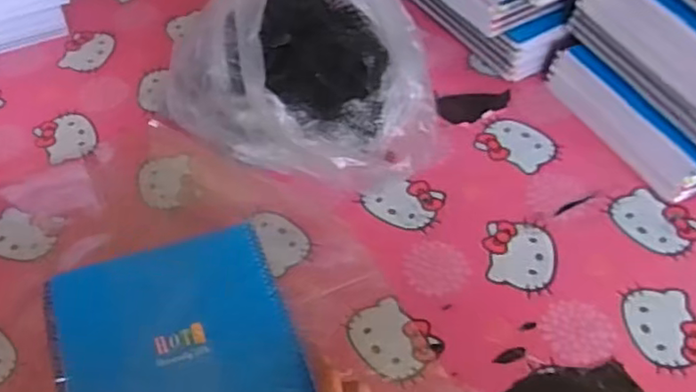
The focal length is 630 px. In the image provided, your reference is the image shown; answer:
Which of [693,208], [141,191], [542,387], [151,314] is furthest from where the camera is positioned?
[693,208]

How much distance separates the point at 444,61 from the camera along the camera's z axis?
2.937 feet

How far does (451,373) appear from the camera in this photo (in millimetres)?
609

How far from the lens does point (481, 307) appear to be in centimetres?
65.8

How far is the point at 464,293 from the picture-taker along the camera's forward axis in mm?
663

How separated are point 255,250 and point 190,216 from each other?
13.1 centimetres

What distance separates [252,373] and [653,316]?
0.40 meters

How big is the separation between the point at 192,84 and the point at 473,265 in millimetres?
365

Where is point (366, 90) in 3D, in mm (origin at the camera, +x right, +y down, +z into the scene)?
(14, -121, 750)

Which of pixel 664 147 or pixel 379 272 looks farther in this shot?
pixel 664 147

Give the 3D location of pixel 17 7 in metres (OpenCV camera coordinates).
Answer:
(-0.445, -0.255, 0.782)

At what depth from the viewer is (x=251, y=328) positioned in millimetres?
546

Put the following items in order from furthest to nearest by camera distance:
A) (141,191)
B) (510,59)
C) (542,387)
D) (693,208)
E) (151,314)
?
(510,59) → (693,208) → (141,191) → (542,387) → (151,314)

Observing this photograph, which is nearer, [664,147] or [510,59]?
[664,147]

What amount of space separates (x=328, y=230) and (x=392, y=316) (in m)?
0.12

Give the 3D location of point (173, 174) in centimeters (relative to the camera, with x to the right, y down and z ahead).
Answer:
(-20.7, -2.5, 71.1)

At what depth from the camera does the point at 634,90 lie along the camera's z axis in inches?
30.46

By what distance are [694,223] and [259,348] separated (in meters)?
0.49

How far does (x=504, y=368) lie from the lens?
62.0cm

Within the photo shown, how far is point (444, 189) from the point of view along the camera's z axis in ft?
2.46

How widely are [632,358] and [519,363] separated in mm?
105

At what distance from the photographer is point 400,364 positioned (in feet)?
2.00

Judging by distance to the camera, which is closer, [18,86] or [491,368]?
[491,368]
